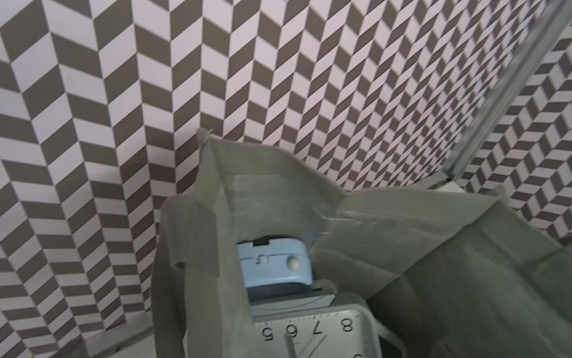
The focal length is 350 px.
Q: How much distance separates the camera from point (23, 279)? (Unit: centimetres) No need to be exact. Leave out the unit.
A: 30
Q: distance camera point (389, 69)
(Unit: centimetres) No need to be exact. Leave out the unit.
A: 44
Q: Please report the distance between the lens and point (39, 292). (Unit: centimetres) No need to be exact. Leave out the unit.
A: 32
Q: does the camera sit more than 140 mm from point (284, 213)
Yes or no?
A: Yes
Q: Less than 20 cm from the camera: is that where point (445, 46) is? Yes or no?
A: No
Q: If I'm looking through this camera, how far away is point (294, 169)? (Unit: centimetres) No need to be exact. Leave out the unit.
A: 25
